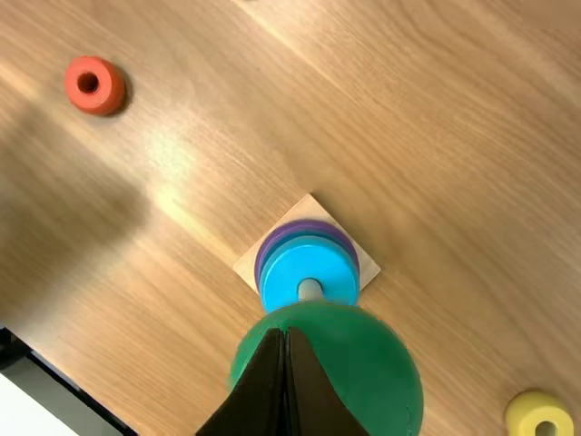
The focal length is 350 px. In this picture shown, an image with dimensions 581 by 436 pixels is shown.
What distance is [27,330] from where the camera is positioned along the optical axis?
1.010 ft

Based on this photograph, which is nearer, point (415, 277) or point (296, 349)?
point (296, 349)

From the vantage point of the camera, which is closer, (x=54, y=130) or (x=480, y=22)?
(x=480, y=22)

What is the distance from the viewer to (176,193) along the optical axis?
29.2 centimetres

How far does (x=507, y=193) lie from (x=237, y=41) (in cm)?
24.9

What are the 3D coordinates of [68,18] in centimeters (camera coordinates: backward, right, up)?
(-27.9, -17.3, 16.1)

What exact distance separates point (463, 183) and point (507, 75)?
0.089 meters

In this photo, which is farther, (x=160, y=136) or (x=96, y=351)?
(x=96, y=351)

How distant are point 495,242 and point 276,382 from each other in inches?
11.07

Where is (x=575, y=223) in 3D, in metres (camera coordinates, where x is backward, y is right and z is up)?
(-0.283, 0.236, -0.004)

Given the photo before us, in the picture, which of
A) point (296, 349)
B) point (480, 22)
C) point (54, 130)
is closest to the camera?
point (296, 349)

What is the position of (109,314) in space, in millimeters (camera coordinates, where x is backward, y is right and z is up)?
(-304, -152, -83)

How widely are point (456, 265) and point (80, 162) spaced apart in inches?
12.75

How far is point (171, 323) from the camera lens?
303mm

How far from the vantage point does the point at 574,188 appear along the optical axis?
0.280 m

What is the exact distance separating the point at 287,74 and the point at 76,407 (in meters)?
0.367

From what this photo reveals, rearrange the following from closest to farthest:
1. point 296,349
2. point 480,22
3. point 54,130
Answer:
point 296,349, point 480,22, point 54,130

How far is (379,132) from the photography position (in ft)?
0.921

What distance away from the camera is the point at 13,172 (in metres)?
0.294

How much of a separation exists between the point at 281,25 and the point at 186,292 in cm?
23.0

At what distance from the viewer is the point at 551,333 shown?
0.965 ft

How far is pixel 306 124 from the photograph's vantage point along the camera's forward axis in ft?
0.926

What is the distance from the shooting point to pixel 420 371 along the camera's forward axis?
30.1cm
